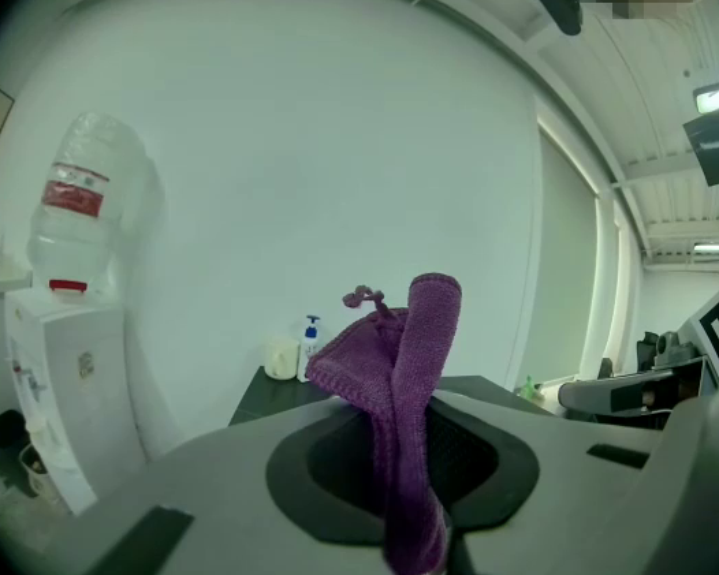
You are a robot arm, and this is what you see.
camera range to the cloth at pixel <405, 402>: 8.2 centimetres
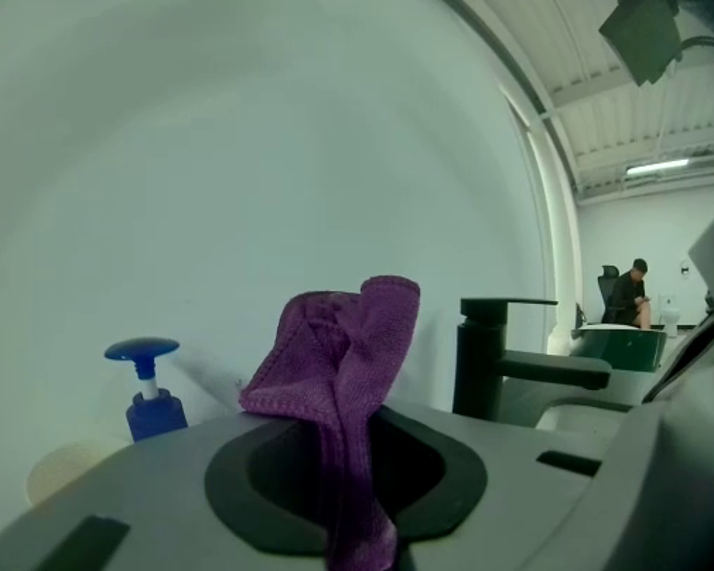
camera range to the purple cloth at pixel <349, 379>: 8.9 centimetres
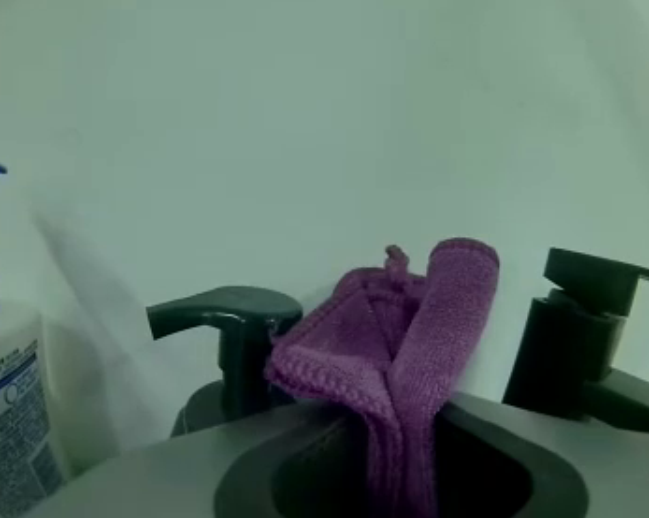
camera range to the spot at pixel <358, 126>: 13.3 centimetres
